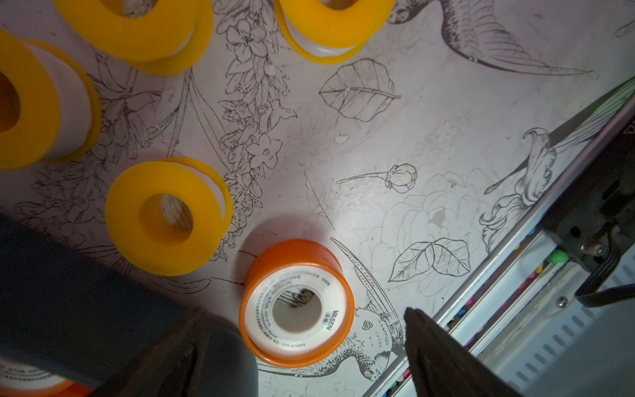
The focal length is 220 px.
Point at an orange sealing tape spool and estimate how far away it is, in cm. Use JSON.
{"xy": [296, 315], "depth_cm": 15.6}
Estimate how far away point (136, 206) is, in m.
0.111
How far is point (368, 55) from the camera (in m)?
0.130
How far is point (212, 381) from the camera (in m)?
0.119
